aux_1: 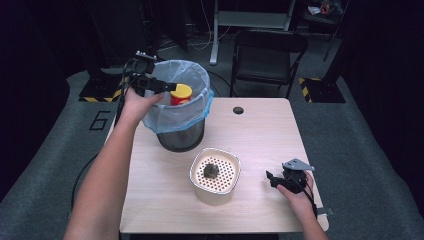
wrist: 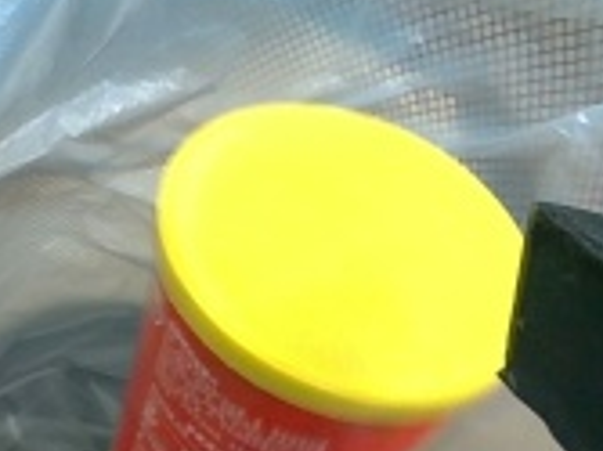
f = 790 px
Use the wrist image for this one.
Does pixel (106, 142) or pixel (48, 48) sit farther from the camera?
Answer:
pixel (106, 142)
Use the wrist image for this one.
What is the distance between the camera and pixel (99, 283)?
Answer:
~333 mm
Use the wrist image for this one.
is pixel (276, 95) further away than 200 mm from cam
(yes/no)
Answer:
yes
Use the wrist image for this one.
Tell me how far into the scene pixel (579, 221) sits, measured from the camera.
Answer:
~96 mm
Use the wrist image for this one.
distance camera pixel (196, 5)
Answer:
~225 mm
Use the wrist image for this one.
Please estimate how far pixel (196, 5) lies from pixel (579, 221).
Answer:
~157 mm
